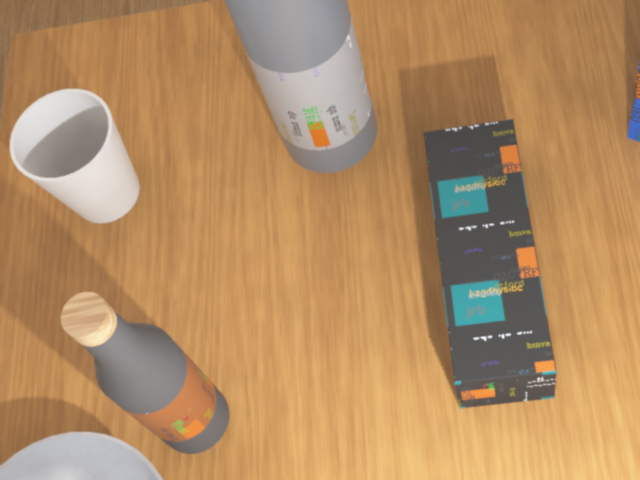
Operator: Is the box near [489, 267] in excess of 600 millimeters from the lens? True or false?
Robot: true
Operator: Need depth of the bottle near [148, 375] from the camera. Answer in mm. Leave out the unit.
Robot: 673
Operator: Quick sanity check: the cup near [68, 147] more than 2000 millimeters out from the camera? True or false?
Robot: false
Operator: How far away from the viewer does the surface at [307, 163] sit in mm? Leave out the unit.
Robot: 893
